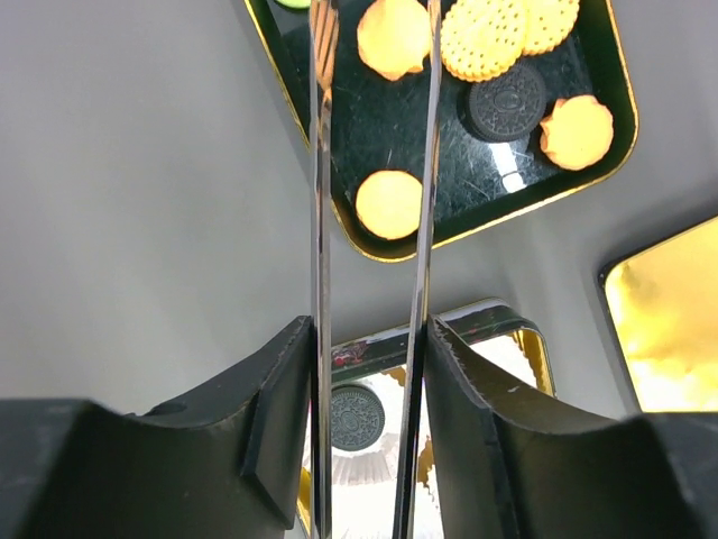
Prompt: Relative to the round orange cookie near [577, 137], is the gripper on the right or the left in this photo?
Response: Left.

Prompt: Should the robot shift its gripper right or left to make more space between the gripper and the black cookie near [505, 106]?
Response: Left.

